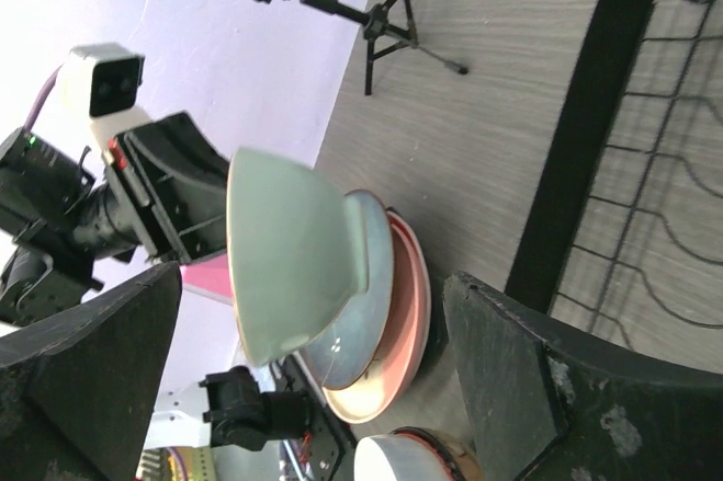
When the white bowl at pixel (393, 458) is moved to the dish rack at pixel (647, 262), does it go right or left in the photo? right
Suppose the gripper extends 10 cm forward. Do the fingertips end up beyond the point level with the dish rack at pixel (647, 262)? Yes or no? yes
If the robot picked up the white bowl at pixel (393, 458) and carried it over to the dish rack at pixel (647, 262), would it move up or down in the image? up
